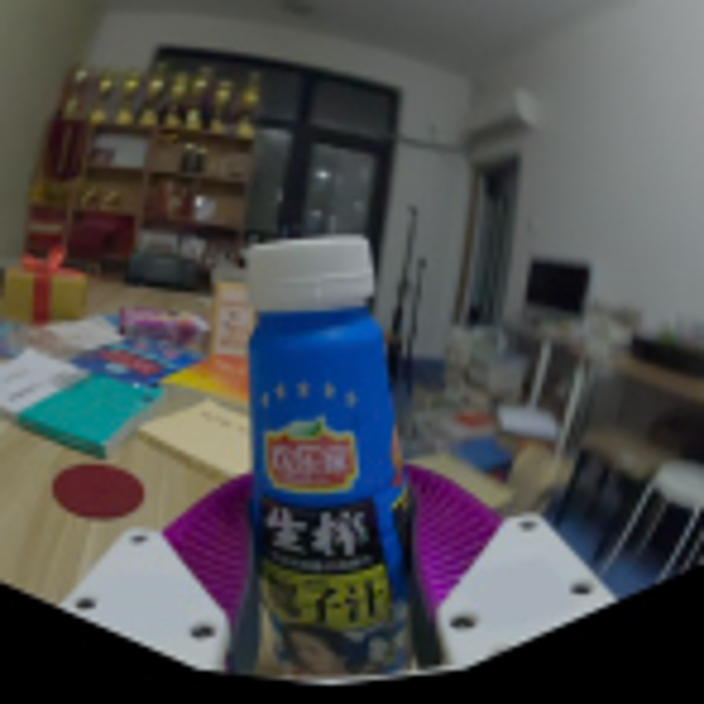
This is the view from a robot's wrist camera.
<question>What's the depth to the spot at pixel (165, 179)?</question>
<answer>About 2.871m</answer>
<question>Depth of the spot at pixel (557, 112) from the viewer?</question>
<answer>About 2.432m</answer>
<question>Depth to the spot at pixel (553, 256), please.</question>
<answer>About 2.646m</answer>
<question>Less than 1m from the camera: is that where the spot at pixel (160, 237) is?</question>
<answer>No</answer>
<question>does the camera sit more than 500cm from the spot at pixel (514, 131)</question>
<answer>No</answer>
